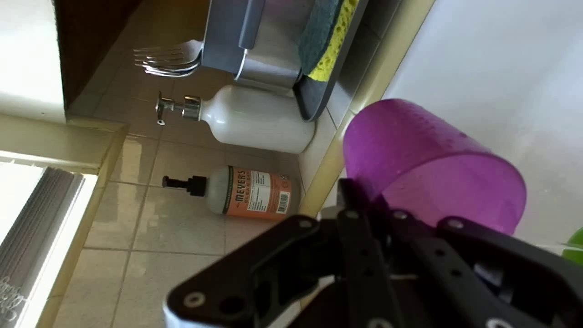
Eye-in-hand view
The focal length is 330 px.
### Check whether the distance from the camera to the orange-labelled bottle @ (254,193) is below 10 inches. Format: JSON
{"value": false}

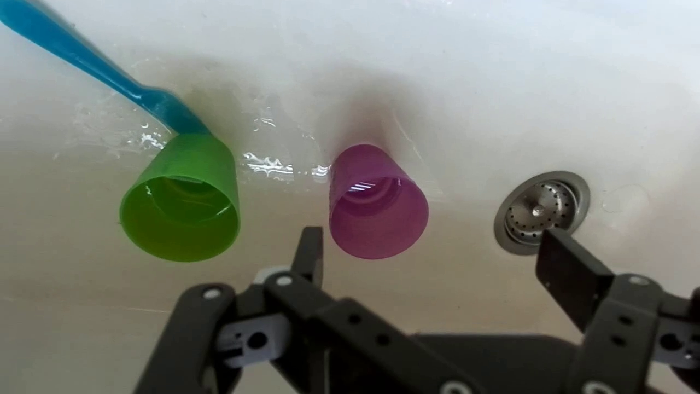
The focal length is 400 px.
### Check whether the distance from the camera to the upright green cup @ (180,219) is below 20 inches. Format: JSON
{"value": true}

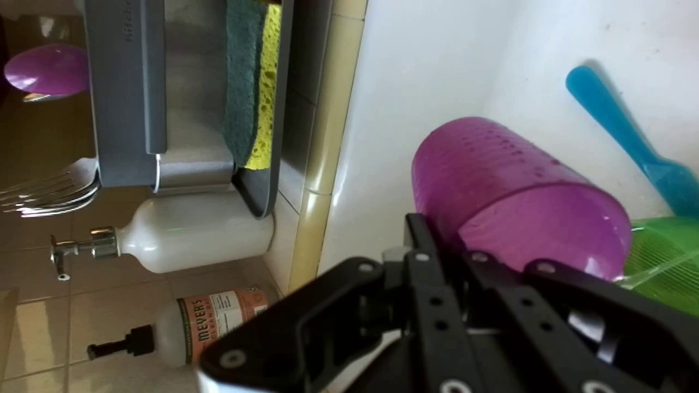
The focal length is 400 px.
### Check whether the distance from the camera to the purple cup @ (492,163) is below 10 inches. Format: JSON
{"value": true}

